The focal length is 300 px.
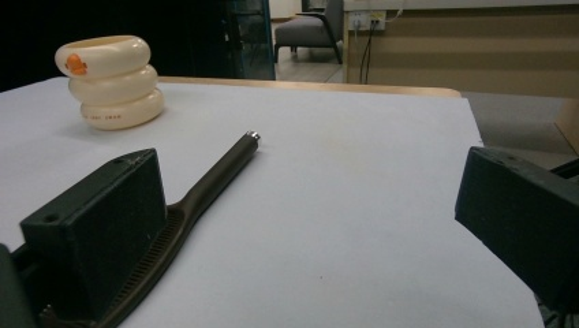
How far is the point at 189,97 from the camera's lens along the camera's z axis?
1.530 ft

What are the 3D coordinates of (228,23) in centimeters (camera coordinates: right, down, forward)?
(-32.0, -74.3, 157.2)

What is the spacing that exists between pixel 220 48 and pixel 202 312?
1642 mm

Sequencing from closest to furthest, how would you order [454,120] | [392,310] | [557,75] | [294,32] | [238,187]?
[392,310]
[238,187]
[454,120]
[557,75]
[294,32]

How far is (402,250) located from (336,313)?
59mm

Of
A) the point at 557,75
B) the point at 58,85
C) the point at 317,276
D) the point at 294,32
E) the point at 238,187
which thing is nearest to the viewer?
the point at 317,276

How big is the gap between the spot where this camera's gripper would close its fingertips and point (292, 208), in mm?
113

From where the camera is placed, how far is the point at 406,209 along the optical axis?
0.209 meters

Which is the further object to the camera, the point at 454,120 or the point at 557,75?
the point at 557,75

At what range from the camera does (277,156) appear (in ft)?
0.947

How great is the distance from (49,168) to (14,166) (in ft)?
0.150

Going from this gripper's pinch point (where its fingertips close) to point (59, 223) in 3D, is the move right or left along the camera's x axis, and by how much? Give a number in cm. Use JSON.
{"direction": "left", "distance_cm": 5.1}

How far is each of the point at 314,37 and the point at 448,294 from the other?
3.508 metres

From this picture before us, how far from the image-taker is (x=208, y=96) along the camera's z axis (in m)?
0.465

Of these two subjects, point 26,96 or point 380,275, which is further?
point 26,96

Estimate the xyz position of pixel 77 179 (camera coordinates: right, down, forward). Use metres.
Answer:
(-0.202, 0.015, 0.280)

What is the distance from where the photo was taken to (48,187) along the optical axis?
0.272 meters

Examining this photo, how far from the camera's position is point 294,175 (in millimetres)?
259

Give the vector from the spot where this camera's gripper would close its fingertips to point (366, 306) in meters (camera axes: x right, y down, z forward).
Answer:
(0.031, 0.067, 0.039)

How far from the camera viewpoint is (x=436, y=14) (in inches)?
49.00

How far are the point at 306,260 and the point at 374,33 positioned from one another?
145.4 cm

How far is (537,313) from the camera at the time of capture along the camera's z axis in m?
0.142

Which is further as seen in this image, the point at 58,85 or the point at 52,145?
the point at 58,85

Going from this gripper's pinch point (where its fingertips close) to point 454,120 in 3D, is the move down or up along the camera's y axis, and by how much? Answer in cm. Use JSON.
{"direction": "up", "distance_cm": 5.3}

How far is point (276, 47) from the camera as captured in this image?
3.405m

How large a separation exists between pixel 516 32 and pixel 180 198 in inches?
56.10

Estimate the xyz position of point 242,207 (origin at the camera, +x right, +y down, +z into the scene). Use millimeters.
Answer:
(-36, 33, 228)
